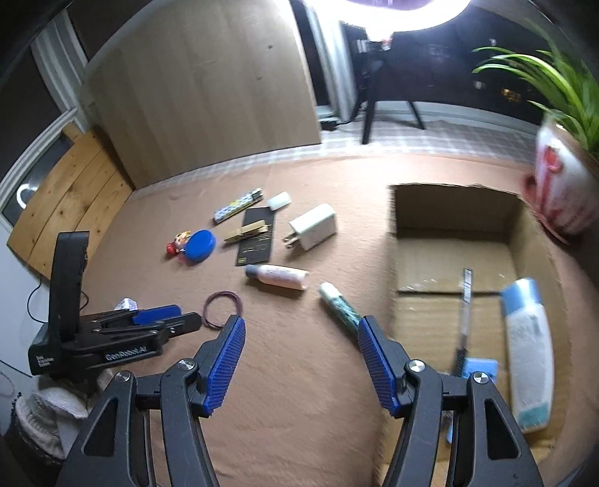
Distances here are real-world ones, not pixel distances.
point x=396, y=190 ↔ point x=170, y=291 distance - 31.7 cm
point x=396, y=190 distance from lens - 20.7 cm
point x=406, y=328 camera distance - 19.0 cm
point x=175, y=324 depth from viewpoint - 18.5 cm
